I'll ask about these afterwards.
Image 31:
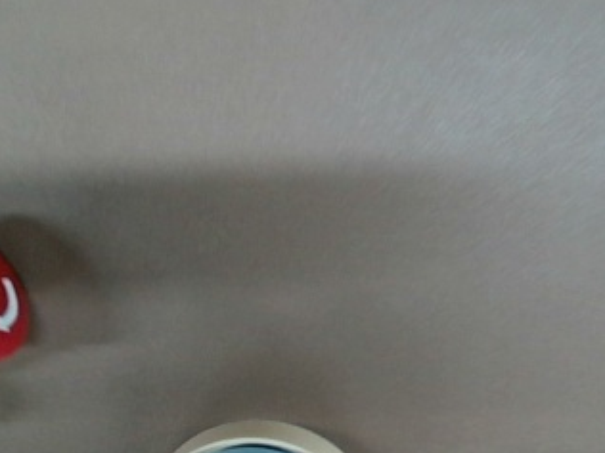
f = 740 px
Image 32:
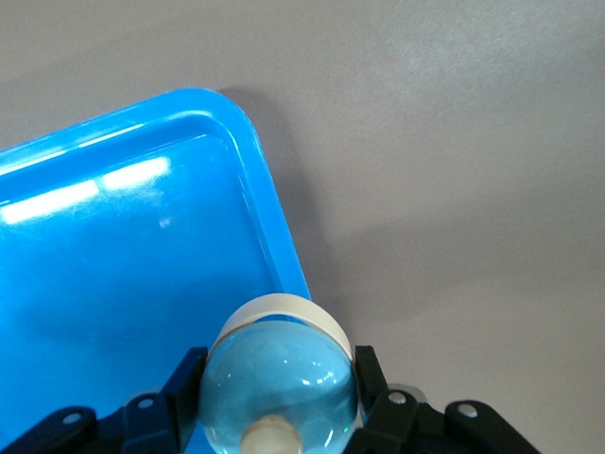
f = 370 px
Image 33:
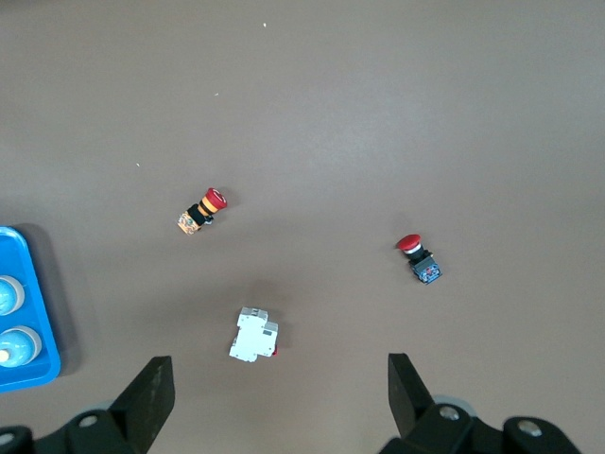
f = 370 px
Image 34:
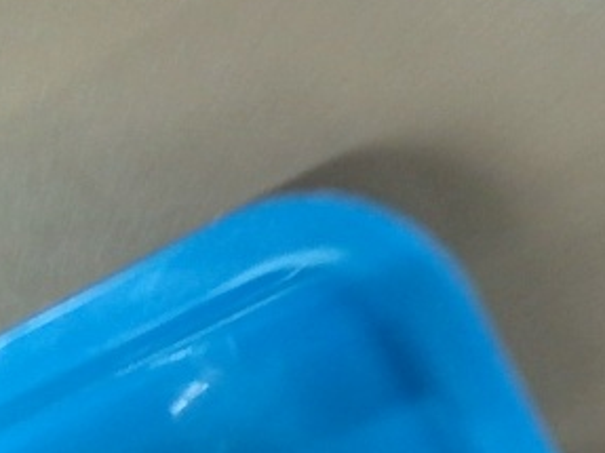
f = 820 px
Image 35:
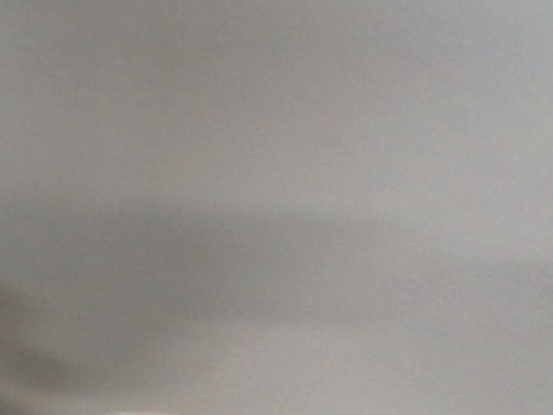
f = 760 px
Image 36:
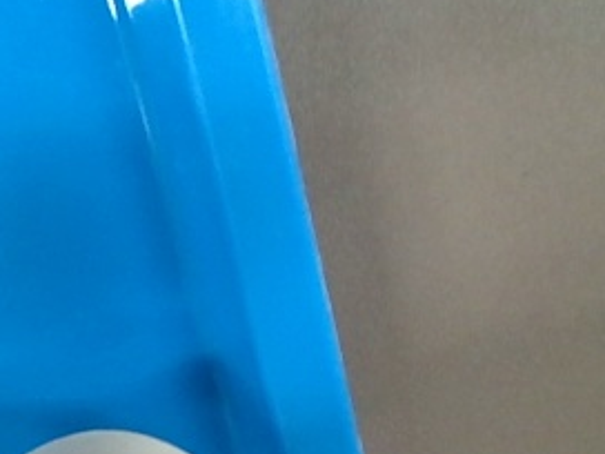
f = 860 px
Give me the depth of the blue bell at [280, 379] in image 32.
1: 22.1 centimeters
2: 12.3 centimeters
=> 2
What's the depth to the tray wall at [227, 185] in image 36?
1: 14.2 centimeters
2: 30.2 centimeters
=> 1
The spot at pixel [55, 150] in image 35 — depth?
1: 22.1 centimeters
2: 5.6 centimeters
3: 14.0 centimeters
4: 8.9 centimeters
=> 1
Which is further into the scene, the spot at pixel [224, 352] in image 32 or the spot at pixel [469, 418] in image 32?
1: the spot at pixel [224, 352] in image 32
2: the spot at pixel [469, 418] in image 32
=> 1
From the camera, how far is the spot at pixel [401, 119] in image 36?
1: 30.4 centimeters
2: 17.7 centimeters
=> 2
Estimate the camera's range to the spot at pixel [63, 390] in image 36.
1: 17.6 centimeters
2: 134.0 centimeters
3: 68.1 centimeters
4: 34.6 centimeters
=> 1
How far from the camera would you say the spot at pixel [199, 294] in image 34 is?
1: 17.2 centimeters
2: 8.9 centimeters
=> 1
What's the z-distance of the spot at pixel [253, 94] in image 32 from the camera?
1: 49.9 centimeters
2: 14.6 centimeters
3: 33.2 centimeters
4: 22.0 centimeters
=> 4
